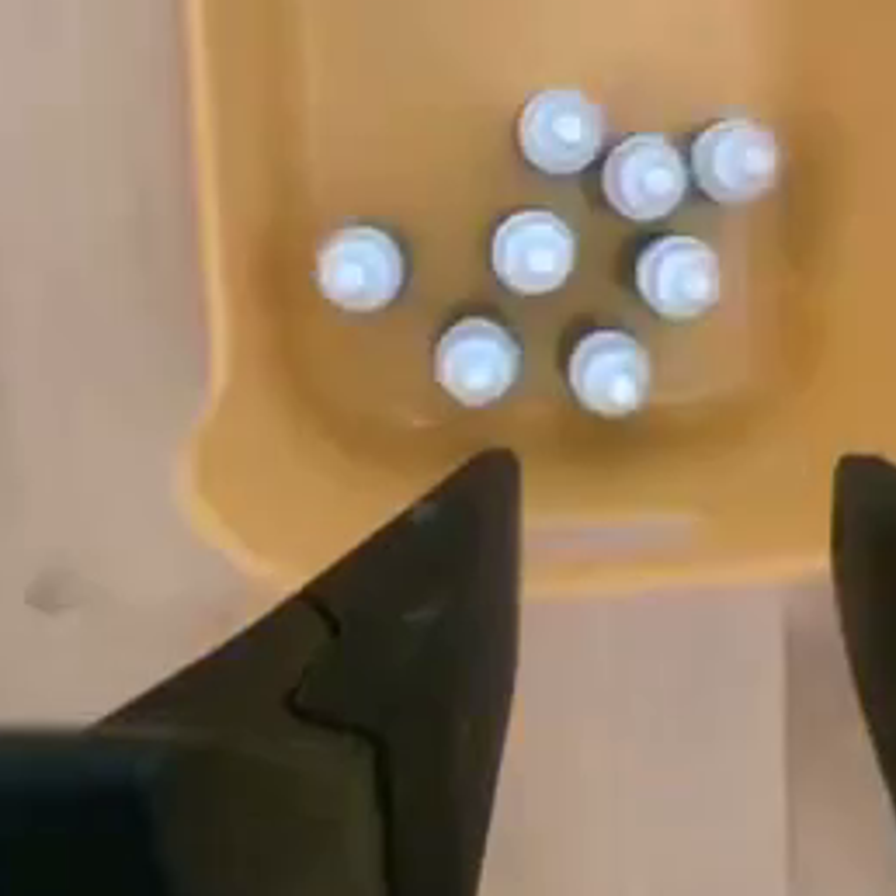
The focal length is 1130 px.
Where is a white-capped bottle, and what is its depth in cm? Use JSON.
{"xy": [359, 255], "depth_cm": 23.9}
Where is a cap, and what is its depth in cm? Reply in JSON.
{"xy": [477, 352], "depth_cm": 25.2}
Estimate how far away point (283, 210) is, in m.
0.254
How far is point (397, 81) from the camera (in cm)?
26.8
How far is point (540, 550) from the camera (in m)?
0.213
